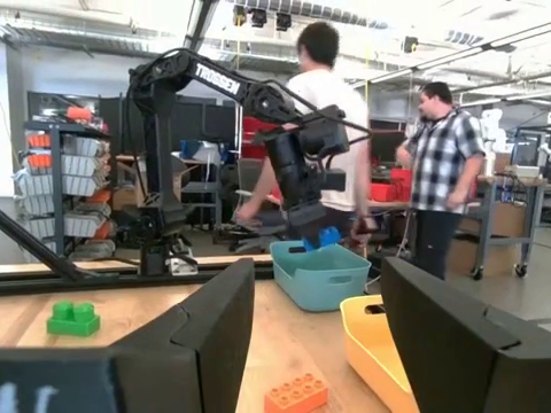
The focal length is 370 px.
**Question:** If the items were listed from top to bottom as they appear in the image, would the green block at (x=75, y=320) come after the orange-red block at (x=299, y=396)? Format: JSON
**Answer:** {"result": "no"}

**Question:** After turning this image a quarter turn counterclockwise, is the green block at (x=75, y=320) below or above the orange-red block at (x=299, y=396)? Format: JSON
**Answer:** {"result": "below"}

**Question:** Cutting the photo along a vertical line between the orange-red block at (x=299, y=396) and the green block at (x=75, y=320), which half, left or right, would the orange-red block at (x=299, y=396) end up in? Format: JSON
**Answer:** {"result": "right"}

